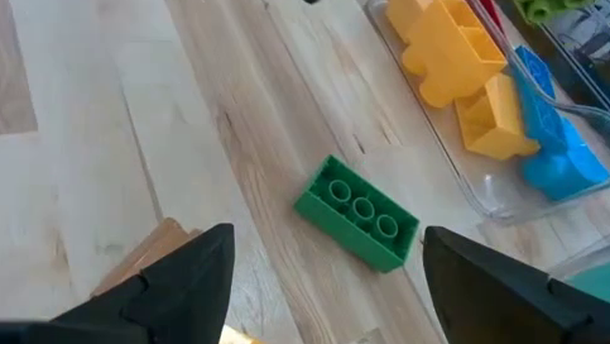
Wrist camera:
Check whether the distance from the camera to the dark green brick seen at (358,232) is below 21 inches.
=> yes
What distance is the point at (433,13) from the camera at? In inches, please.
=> 11.9 inches
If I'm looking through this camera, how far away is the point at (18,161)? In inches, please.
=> 7.1 inches
